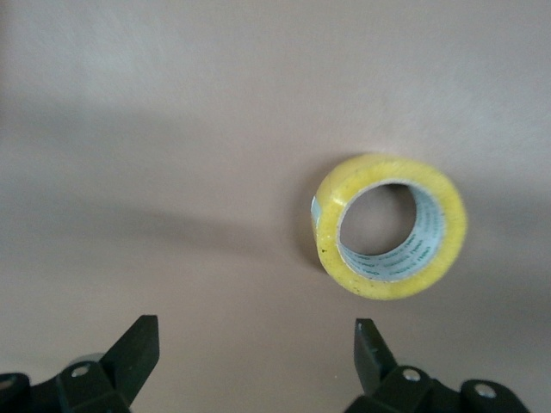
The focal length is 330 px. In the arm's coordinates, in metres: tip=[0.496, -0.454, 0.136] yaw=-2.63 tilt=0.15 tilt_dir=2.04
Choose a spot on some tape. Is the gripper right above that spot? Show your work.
Tape: at (399, 273)
Going straight down, the gripper lands at: (267, 244)
Error right in the picture ≈ 0.105 m
Error up in the picture ≈ -0.012 m
Picture right, in the arm's axes = (cos(yaw), sin(yaw)) = (cos(-2.63), sin(-2.63)) = (-0.872, -0.490)
Picture up, in the arm's axes = (-sin(yaw), cos(yaw)) = (0.490, -0.872)
Move = error right × picture right + error up × picture up = 0.105 × (-0.872, -0.490) + (-0.012) × (0.490, -0.872) = (-0.097, -0.041) m
New position = tip + move = (0.496, -0.454) + (-0.097, -0.041) = (0.399, -0.495) m
Length of the move = √((-0.097)² + (-0.041)²) = 0.105 m
Lined up (within 0.02 m)? 0.105 ≥ 0.02, so no
